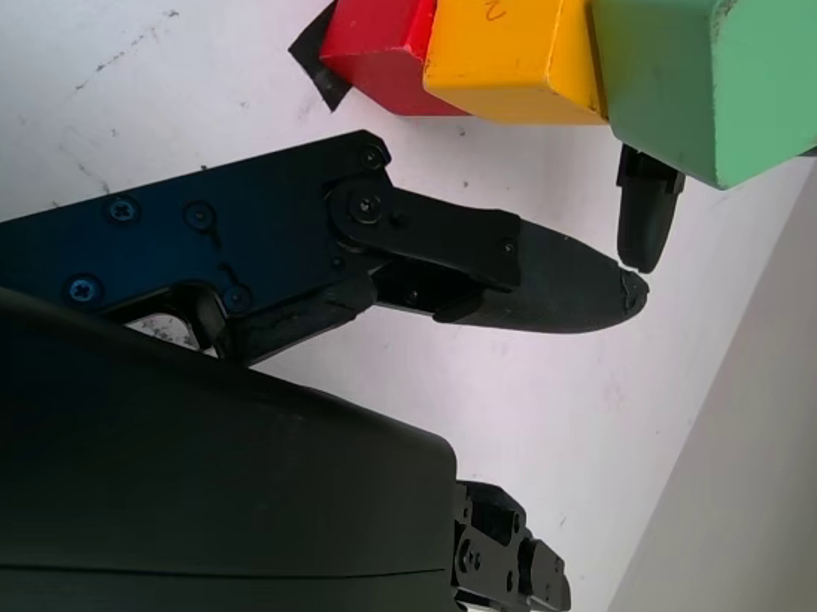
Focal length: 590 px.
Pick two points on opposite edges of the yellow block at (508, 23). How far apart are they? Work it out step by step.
Actual span ~ 5.0 cm
Opposite edges: (435, 13), (592, 35)
Span in pixels = sqrt((592 - 435)**2 + (35 - 13)**2) = 159 px
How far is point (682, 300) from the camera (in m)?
0.552
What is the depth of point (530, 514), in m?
0.427
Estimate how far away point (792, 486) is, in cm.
83.8
